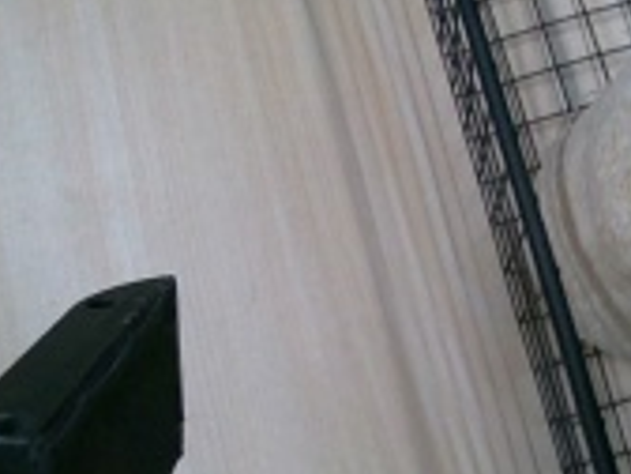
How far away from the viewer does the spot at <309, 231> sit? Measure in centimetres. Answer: Its depth is about 23.1 cm.
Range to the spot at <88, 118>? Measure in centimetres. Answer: Looks like 24.9 cm.
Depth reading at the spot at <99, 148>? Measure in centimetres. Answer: The spot at <99, 148> sits about 24.6 cm away.
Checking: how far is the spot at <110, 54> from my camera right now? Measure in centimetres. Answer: The spot at <110, 54> sits about 25.2 cm away.
